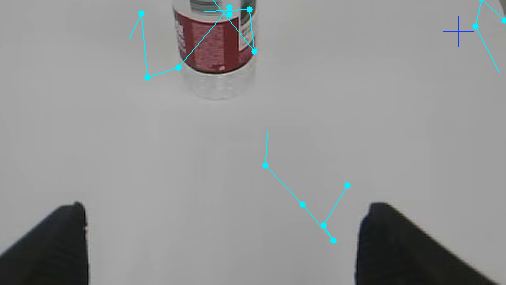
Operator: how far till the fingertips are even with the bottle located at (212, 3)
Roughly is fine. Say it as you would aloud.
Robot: two hundred forty-nine millimetres
